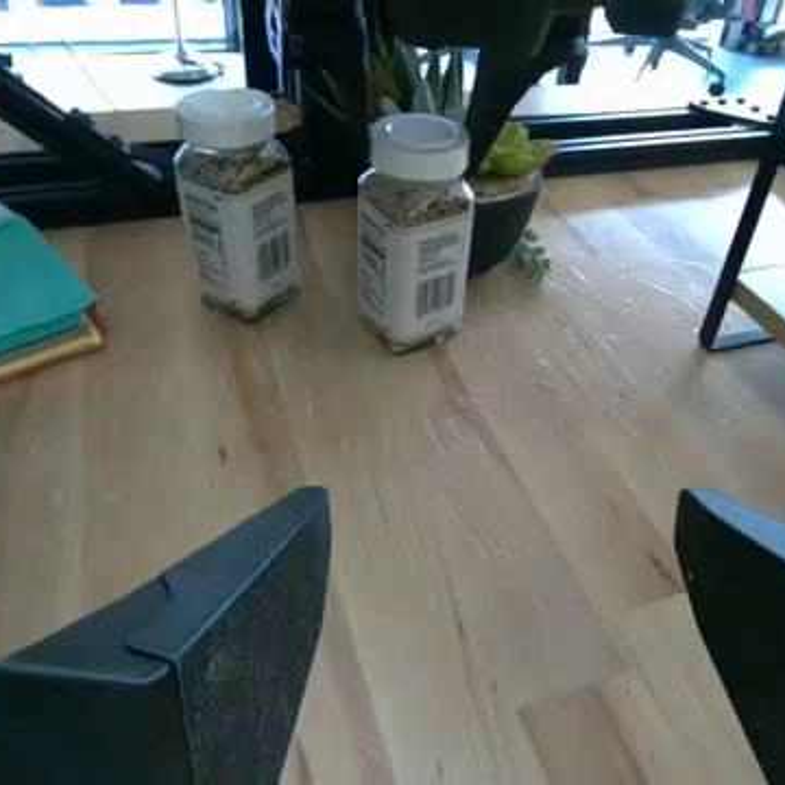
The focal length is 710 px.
Question: Suppose the white lid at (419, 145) leans over sideways onto the jar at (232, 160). Which side of the white lid should be propped, right or left, camera's view?
a. left b. right
Answer: a

Question: Between the claim that the jar is further left than the white lid and the claim that the white lid is further left than the jar, which is correct, the second claim or the first claim?
a. the first claim b. the second claim
Answer: a

